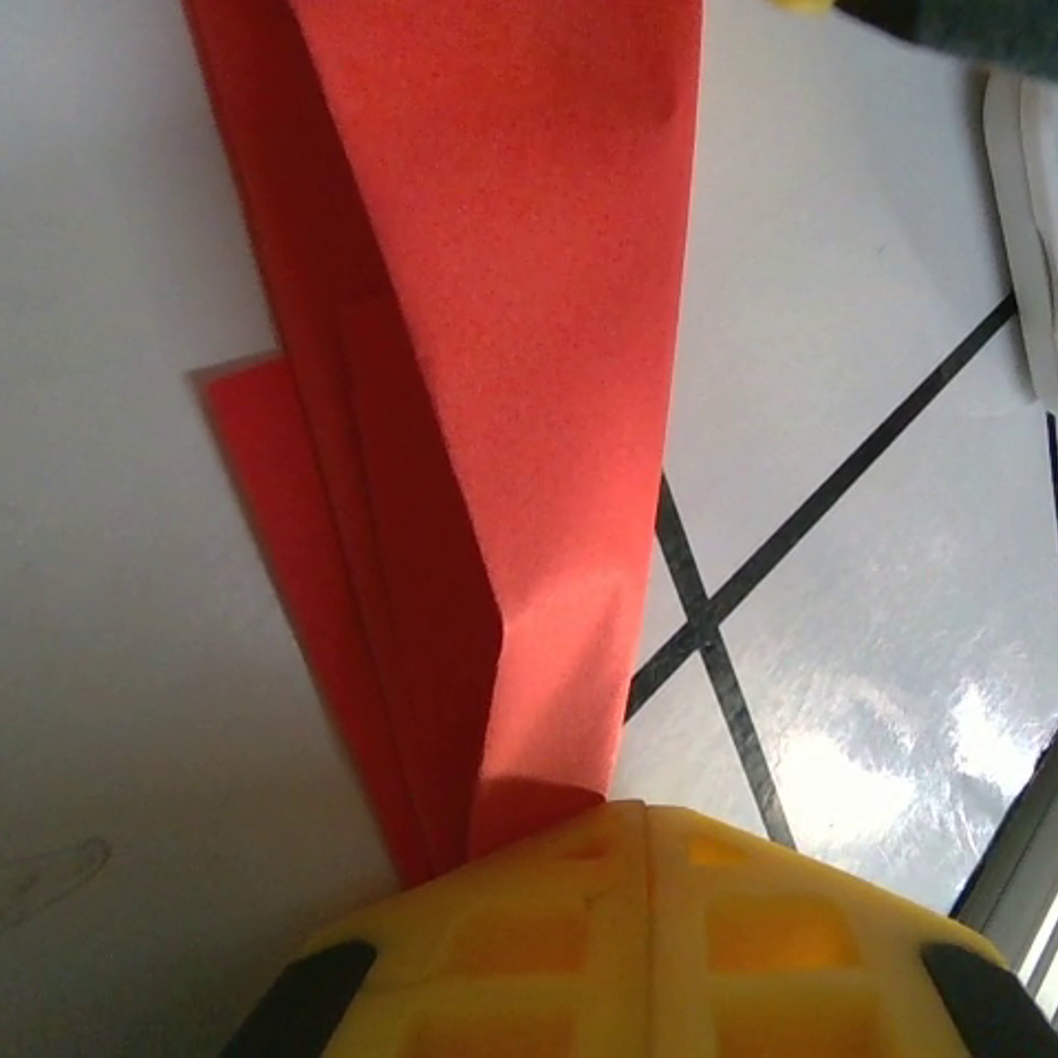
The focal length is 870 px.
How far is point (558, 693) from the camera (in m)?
0.081
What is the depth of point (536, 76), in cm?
6.7
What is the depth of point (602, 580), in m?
0.081
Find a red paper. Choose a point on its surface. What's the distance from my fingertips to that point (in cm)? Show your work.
Where the fingertips would meet: pixel (635, 851), depth ≈ 9.4 cm
Red paper: pixel (461, 175), depth ≈ 6.4 cm
Forward = object depth − fingertip depth = 6.4 − 9.4 = -3.0 cm
Right of the fingertips ≈ -1.3 cm
Down from the fingertips ≈ -6.1 cm
Straight-line distance = √(forward² + right² + down²) = √((-3.0)² + (-1.3)² + (-6.1)²) = 6.9 cm
